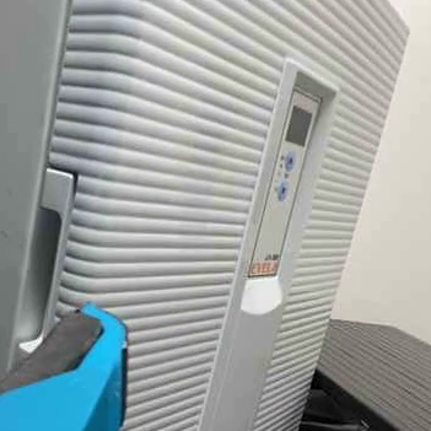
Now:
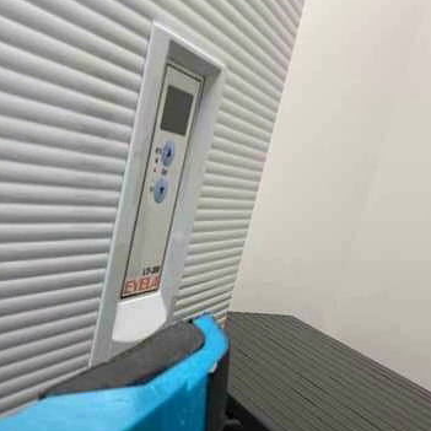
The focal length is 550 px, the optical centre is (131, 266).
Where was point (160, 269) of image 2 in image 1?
[278, 257]
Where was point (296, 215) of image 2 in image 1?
[399, 231]
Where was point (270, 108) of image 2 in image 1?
[377, 125]
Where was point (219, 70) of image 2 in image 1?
[334, 93]
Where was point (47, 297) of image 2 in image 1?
[198, 266]
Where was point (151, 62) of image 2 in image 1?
[283, 88]
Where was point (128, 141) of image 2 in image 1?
[261, 149]
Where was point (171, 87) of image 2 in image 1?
[295, 107]
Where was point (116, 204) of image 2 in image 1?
[250, 197]
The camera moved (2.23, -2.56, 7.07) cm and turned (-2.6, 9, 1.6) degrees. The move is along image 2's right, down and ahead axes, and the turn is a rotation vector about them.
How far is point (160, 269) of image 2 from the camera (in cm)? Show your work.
Match in image 1: (278, 257)
Lens distortion: small
Without the rotation = (278, 257) rotated by (2.6, -9, -1.6) degrees = (188, 230)
Parallax in y = 230 − 269 = -39 px
Pixels from centre = 230 − 266 = -36 px
Depth = (focal length × move down − pixels from centre × move ahead) ÷ parallax = (550 × (-2.56) − (-36) × 7.07) ÷ (-39) = (-1408 − (-254.52)) ÷ (-39) = -1153.48 ÷ (-39) = 29.6 cm
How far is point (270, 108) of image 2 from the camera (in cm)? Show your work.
Match in image 1: (377, 125)
Lens distortion: small
Without the rotation = (377, 125) rotated by (2.6, -9, -1.6) degrees = (278, 101)
Parallax in x = 278 − 270 = 8 px, too small to triangulate
Estimated depth ≈ 34.8 cm
